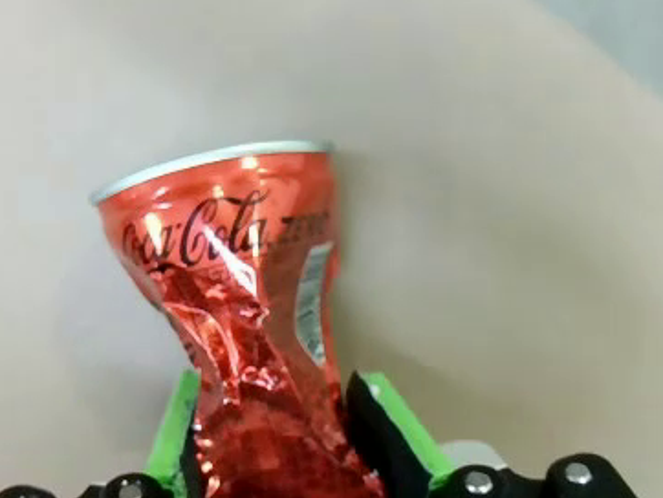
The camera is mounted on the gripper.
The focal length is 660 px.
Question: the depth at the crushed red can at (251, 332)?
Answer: approximately 129 millimeters

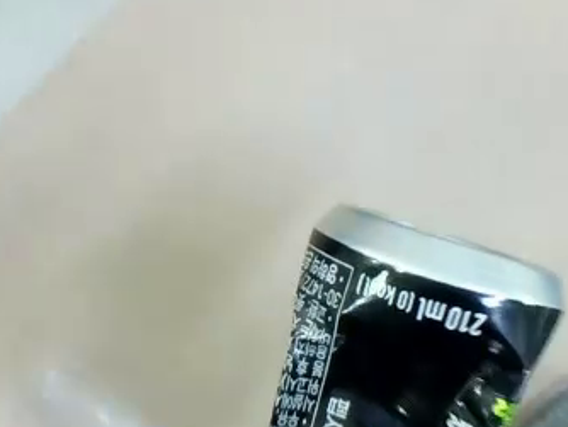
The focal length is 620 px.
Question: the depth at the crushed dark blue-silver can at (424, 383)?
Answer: approximately 99 millimeters

